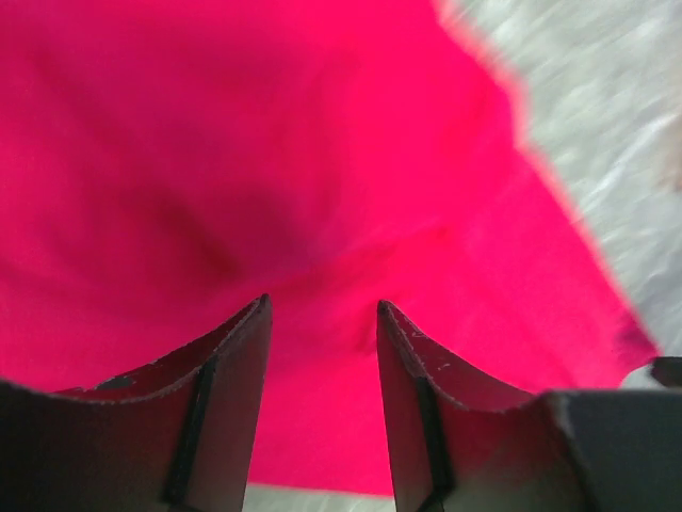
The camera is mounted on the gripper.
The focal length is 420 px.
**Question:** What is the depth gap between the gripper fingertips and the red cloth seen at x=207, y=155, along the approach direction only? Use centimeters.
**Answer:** 5.4 cm

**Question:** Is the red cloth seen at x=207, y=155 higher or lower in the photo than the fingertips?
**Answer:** Higher

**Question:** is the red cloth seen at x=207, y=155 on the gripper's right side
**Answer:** No

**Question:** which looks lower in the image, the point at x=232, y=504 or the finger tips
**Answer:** The point at x=232, y=504

